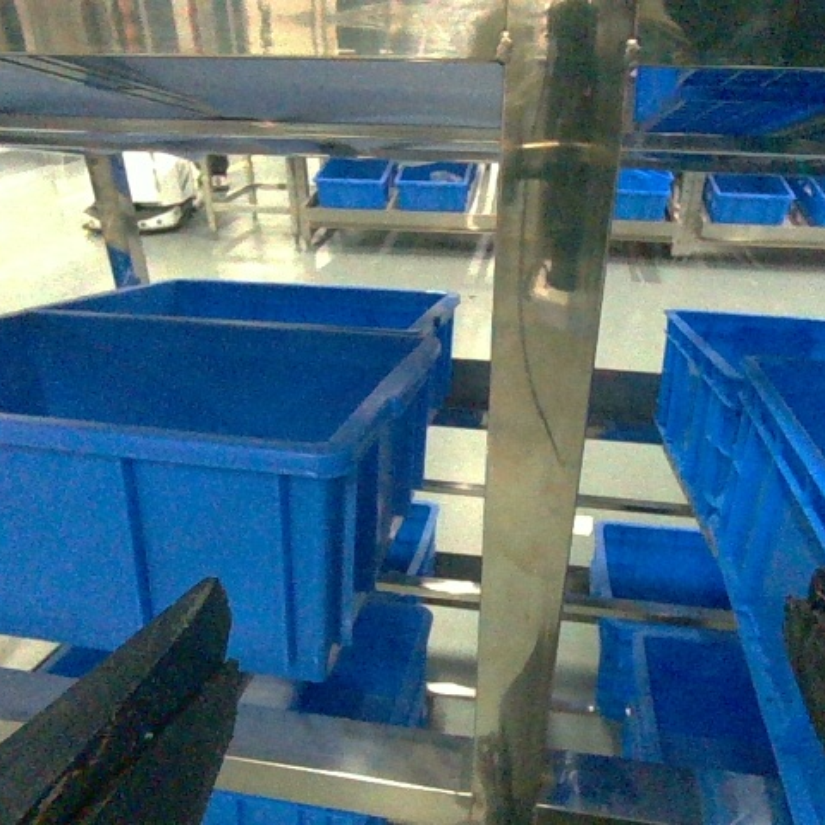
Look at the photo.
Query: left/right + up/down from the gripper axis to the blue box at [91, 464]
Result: Left by 8.9 inches and down by 6.3 inches.
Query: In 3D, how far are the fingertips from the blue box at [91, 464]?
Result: Around 15.4 inches.
